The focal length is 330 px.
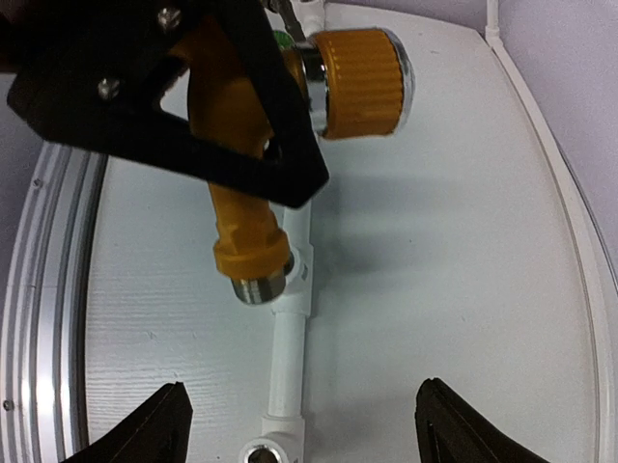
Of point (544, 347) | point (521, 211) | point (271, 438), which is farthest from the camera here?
point (521, 211)

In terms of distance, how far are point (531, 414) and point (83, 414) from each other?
17.71 inches

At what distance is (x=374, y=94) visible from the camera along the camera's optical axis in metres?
0.09

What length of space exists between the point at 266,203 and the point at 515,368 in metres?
0.34

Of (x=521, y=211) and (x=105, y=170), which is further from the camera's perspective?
(x=521, y=211)

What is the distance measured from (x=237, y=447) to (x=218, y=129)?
0.841 ft

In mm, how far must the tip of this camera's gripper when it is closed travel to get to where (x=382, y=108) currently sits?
91

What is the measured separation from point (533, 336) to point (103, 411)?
0.45 metres

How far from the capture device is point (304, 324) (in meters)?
0.27

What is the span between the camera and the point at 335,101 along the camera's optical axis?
91mm

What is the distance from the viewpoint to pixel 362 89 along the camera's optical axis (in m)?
0.09

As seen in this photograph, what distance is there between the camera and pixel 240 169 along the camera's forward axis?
0.295 feet

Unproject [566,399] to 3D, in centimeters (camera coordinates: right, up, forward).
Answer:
(31.3, -19.9, 27.2)

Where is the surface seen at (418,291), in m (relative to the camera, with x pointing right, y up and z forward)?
(0.116, -0.059, 0.315)

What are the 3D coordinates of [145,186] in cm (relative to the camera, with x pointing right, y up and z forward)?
(-16.9, 4.9, 33.1)

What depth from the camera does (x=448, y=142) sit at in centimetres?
41.5

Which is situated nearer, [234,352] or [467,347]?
[234,352]

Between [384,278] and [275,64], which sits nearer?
[275,64]

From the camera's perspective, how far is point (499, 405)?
0.27m

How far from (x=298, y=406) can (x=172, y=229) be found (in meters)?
0.20

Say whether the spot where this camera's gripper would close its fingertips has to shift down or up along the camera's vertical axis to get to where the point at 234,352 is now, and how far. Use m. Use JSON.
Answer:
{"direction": "down", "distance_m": 0.052}

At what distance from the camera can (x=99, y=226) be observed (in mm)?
304

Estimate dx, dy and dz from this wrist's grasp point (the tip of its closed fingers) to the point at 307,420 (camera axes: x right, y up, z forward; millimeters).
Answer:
(2, -108, 158)

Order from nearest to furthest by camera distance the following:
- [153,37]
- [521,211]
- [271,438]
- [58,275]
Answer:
[153,37] → [271,438] → [58,275] → [521,211]

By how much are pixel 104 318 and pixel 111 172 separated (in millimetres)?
168

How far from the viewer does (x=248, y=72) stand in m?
0.08

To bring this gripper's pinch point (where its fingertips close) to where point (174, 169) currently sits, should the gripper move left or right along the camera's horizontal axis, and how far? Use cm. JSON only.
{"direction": "left", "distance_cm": 3.6}
